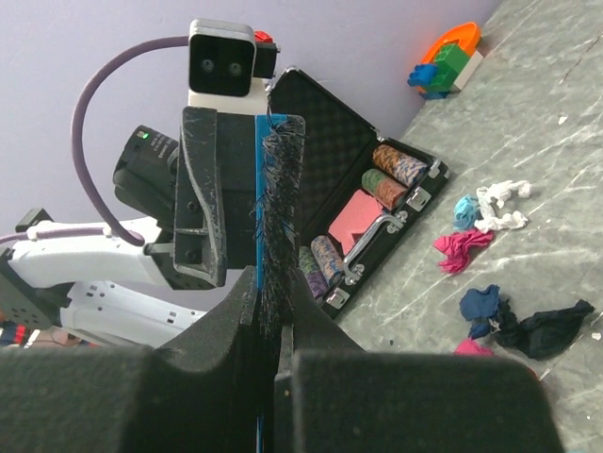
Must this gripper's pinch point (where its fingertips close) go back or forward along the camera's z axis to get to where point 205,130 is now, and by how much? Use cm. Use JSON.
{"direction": "forward", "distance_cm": 9.4}

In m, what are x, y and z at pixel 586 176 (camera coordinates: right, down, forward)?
(0.275, -0.048, 0.396)

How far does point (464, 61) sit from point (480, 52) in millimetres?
51

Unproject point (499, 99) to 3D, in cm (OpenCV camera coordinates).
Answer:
(27.8, -17.8, 57.6)

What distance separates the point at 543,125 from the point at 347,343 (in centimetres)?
50.5

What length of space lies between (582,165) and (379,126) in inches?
17.00

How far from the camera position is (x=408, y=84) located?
2.445ft

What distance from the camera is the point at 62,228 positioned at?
44.3 centimetres

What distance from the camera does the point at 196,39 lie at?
25.1 cm

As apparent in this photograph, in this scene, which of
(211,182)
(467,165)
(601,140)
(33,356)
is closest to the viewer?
(33,356)

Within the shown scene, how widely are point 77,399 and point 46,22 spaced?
2.556 feet

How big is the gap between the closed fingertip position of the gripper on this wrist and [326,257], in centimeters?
50.5

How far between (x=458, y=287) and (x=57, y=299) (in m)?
0.462

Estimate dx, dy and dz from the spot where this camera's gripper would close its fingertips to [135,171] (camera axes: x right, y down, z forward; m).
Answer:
(-0.123, -0.062, 0.171)

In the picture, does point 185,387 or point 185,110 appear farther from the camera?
point 185,110

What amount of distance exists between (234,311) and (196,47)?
0.211 m

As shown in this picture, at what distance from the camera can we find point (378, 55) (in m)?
0.757

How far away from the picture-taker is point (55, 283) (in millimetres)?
451

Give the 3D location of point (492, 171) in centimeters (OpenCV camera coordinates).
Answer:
(23.7, -6.9, 51.2)

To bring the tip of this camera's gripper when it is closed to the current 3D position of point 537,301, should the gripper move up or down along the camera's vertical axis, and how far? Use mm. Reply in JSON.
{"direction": "down", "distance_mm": 49}

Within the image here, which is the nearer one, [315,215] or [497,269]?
[497,269]

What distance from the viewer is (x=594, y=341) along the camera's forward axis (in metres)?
0.314

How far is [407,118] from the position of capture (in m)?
0.807

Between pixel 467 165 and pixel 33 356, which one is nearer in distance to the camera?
pixel 33 356

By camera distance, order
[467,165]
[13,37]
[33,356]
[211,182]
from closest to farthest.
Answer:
[33,356] → [211,182] → [467,165] → [13,37]

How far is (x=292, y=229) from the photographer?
0.108 m

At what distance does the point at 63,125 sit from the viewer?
0.676 meters
